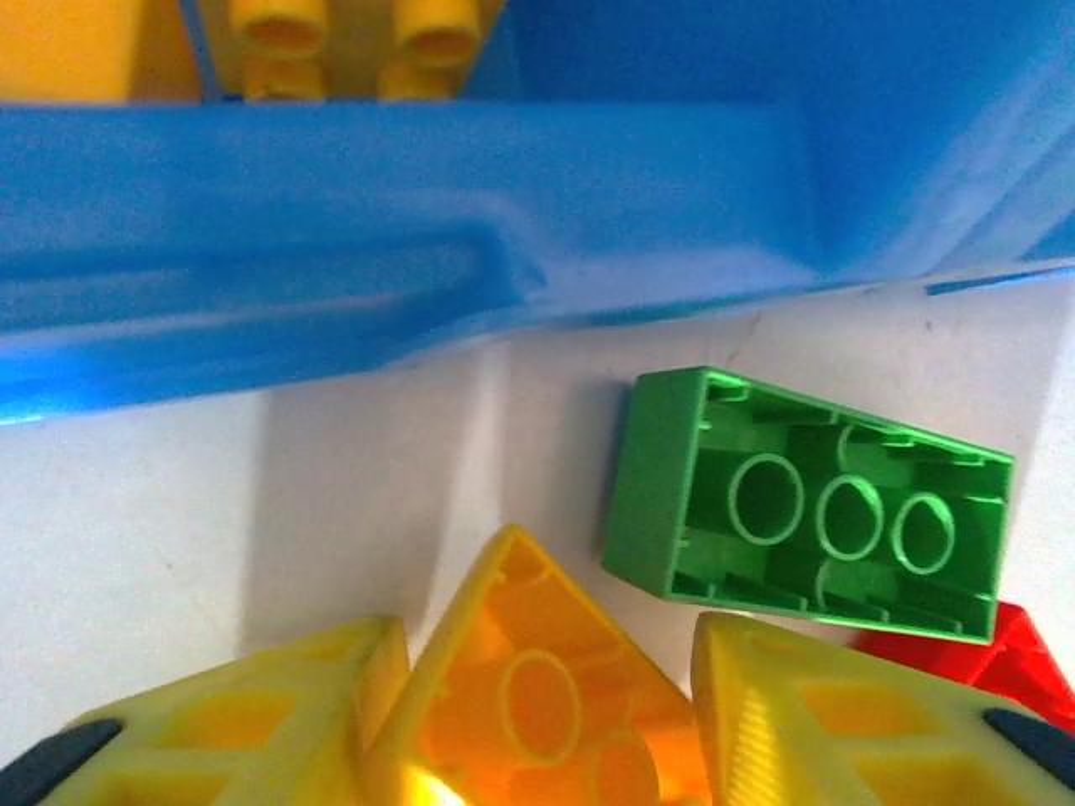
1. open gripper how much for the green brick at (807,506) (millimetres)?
Side to side, the width of the green brick at (807,506) is about 32 mm.
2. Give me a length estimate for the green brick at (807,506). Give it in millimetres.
In real life, the green brick at (807,506) is about 67 mm long.
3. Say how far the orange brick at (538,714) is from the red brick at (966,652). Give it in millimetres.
Going straight from the orange brick at (538,714) to the red brick at (966,652) covers 78 mm.
